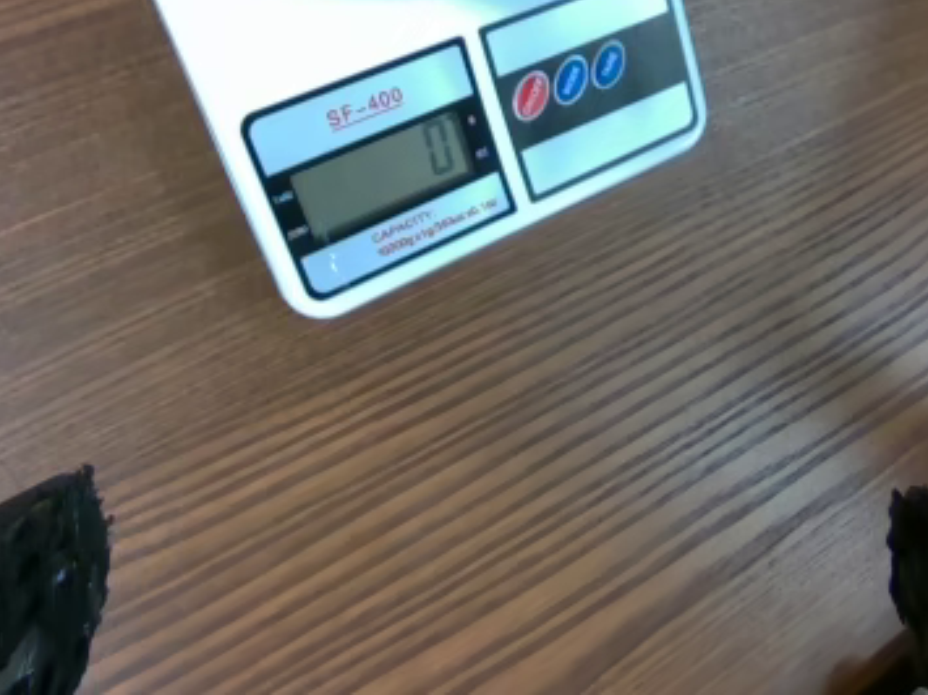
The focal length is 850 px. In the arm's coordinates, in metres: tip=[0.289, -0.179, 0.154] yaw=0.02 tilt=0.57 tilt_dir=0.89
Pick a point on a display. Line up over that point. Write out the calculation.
Display: pixel (375, 176)
Spot straight below the gripper: (297, 324)
Gap right in the image ≈ 0.018 m
Gap up in the image ≈ 0.044 m
Image right, in the arm's axes = (cos(yaw), sin(yaw)) = (cos(0.02), sin(0.02)) = (1.000, 0.020)
Image up, in the arm's axes = (-sin(yaw), cos(yaw)) = (-0.020, 1.000)
Move = gap right × image right + gap up × image up = 0.018 × (1.000, 0.020) + 0.044 × (-0.020, 1.000) = (0.017, 0.044) m
Goal = tip + move = (0.289, -0.179) + (0.017, 0.044) = (0.306, -0.135) m
Distance to move = √(0.017² + 0.044²) = 0.047 m
Lined up before moving (within 0.02 m)? 0.047 ≥ 0.02, so no
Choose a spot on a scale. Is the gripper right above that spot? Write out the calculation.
Scale: pixel (432, 103)
Spot straight below the gripper: (297, 324)
Gap right in the image ≈ 0.034 m
Gap up in the image ≈ 0.064 m
Image right, in the arm's axes = (cos(yaw), sin(yaw)) = (cos(0.02), sin(0.02)) = (1.000, 0.020)
Image up, in the arm's axes = (-sin(yaw), cos(yaw)) = (-0.020, 1.000)
Move = gap right × image right + gap up × image up = 0.034 × (1.000, 0.020) + 0.064 × (-0.020, 1.000) = (0.033, 0.065) m
Goal = tip + move = (0.289, -0.179) + (0.033, 0.065) = (0.322, -0.114) m
Distance to move = √(0.033² + 0.065²) = 0.073 m
Lined up (within 0.02 m)? 0.073 ≥ 0.02, so no
